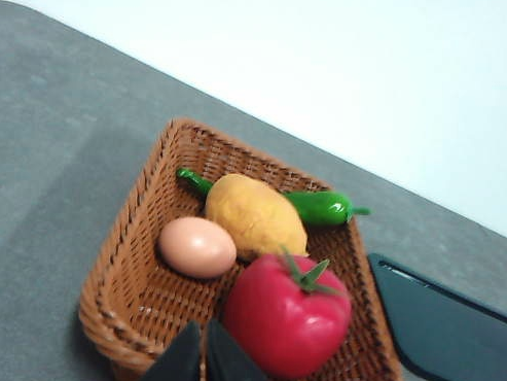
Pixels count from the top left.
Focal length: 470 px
Find the distance between the deep-red tomato near (288, 317) and the orange-yellow fruit near (256, 218).
Answer: 11.1 cm.
How wide must the gripper open to fit around the pale pink fruit near (195, 246)?
Answer: 5.9 cm.
What's the spatial distance between the green pepper near (319, 207) and the pale pink fruit near (195, 246)?
Answer: 14.6 cm.
Tell me how far into the scene the green pepper sits, measured from the camera.
Answer: 42.1 cm.
